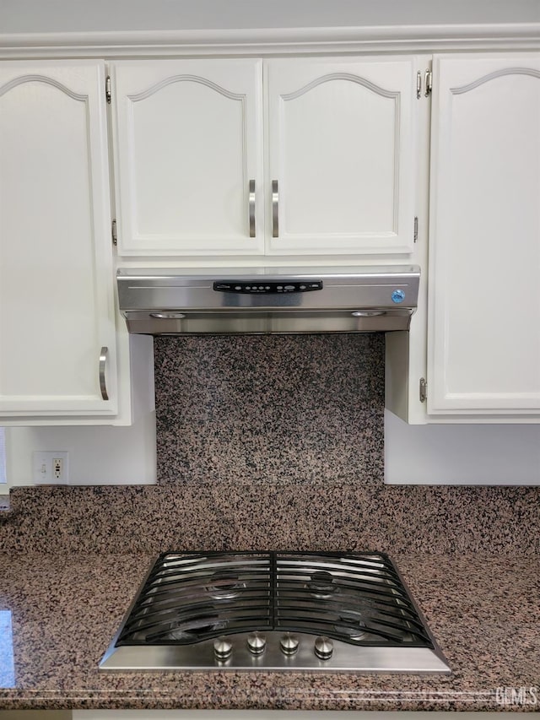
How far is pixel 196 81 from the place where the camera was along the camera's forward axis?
4.07ft

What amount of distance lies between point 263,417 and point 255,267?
0.51 meters

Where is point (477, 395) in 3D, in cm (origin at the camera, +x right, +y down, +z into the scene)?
(52, 9, 128)

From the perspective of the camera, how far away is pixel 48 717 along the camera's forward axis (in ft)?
3.31

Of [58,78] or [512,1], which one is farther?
[512,1]

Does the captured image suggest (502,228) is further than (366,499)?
No

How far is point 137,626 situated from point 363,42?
1471mm

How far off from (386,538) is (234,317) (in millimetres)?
822

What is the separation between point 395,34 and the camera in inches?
47.5

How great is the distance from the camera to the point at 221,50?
4.03ft

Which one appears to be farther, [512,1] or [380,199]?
[512,1]

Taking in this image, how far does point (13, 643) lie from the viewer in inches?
44.4

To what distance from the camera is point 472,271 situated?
1.27 m

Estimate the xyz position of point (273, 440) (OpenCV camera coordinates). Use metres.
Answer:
(0.01, 0.25, 1.58)

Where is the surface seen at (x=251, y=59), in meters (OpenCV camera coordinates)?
(-0.04, -0.72, 1.23)

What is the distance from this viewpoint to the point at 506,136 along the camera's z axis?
4.06 ft

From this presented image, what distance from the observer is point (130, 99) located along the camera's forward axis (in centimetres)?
125

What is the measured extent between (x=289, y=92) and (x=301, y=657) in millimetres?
1281

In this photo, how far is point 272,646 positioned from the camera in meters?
1.11

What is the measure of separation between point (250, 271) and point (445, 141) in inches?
22.4

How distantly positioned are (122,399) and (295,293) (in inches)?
20.8
